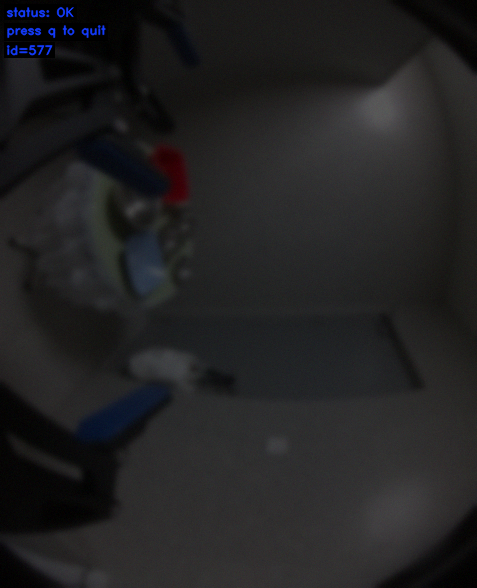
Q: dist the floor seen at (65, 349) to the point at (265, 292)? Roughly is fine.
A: 1.6 m.
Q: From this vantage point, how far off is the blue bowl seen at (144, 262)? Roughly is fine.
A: 0.7 m.
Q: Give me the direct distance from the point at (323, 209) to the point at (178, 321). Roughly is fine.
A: 1.5 m.
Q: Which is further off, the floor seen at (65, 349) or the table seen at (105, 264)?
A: The floor.
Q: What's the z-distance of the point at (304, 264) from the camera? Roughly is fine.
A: 1.7 m.
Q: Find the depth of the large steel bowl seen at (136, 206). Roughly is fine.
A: 0.7 m.
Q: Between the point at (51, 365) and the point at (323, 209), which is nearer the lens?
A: The point at (51, 365).
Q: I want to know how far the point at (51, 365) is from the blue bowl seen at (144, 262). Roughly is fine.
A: 1.1 m.
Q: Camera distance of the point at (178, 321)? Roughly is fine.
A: 2.0 m.
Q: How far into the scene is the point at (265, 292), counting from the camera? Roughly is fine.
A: 1.8 m.
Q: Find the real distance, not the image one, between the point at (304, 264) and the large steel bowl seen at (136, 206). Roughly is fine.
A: 1.3 m.
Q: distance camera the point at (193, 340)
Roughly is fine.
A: 1.7 m.
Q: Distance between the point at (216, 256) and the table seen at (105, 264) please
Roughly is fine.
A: 1.3 m.
